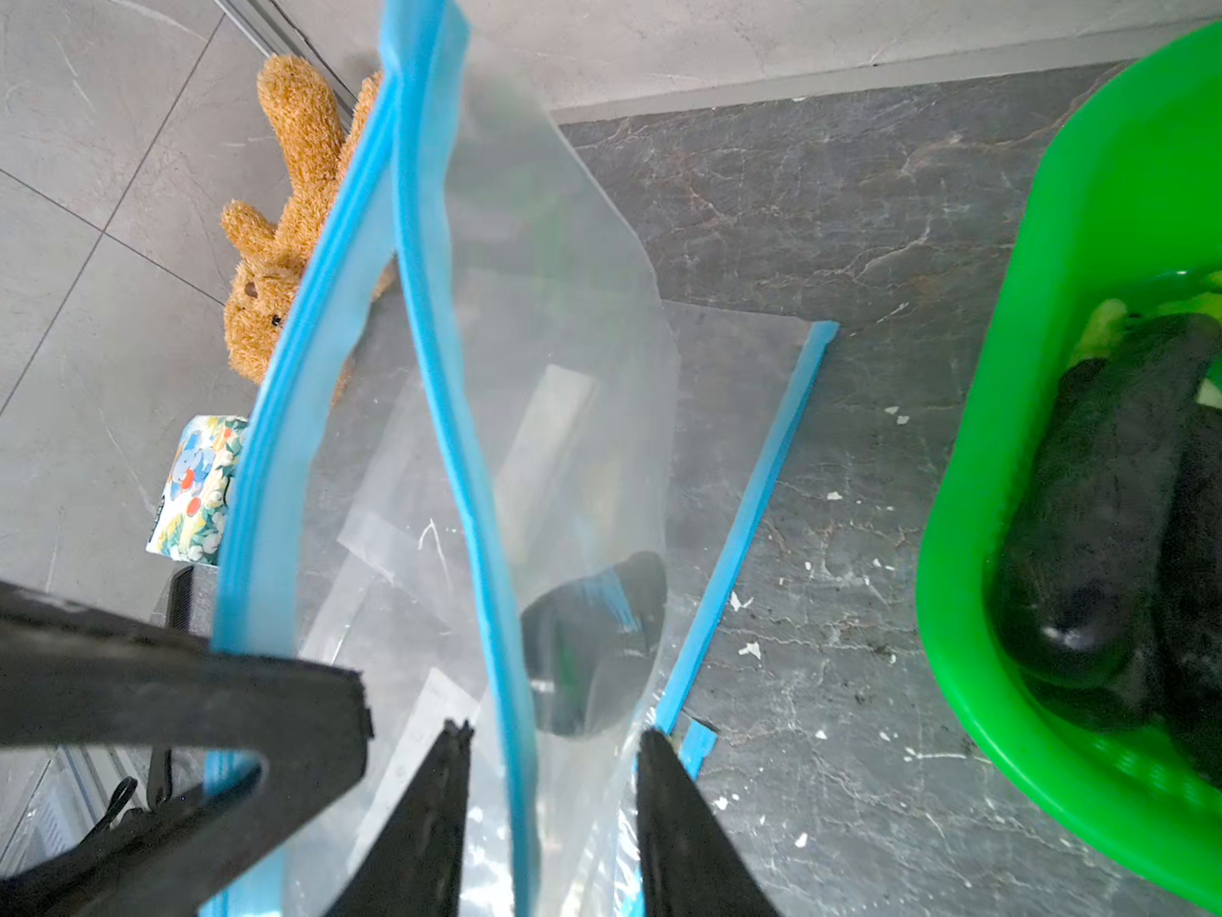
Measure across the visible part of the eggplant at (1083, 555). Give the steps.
Physical size ≈ 14.4 cm
Edges: (1052, 683), (1139, 326)
Size in the image = sqrt((1139 - 1052)^2 + (683 - 326)^2) = 367 px
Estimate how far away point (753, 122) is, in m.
0.38
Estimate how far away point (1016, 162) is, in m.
0.28
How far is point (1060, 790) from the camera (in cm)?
14.5
